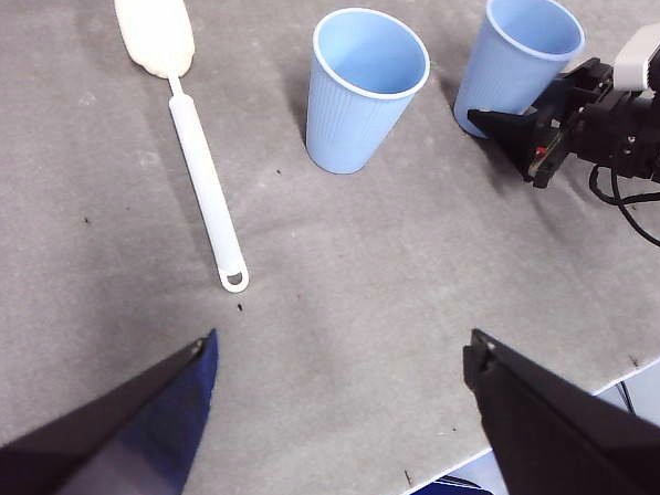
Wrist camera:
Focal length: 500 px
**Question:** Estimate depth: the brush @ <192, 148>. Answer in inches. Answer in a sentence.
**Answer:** It's 15.0 inches away.

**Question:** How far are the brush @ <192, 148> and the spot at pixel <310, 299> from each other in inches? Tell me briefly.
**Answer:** 5.7 inches

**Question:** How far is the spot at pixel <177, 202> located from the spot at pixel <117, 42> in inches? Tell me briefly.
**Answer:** About 6.6 inches, straight-line.

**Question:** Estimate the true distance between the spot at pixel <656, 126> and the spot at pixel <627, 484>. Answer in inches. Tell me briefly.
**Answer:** Somewhere around 13.1 inches.

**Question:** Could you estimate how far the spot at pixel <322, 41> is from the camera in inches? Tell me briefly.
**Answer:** Approximately 13.9 inches.

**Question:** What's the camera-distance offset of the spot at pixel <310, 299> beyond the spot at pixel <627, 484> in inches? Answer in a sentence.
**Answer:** It's 11.8 inches deeper.

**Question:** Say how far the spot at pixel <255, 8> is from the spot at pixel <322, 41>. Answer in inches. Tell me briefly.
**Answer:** About 7.0 inches, straight-line.

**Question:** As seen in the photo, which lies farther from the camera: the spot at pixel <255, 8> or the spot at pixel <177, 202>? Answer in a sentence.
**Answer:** The spot at pixel <255, 8>, it's more distant.

